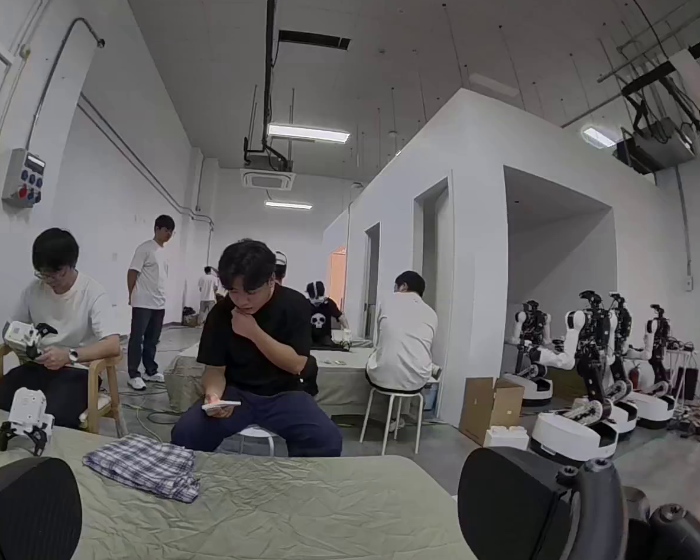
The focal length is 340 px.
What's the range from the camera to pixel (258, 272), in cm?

110 cm

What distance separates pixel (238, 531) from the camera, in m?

0.55 m

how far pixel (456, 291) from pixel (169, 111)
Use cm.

716 cm

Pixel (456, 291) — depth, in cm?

300 cm

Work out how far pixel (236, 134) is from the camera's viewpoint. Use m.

8.15 m

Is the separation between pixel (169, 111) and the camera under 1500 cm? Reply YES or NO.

YES

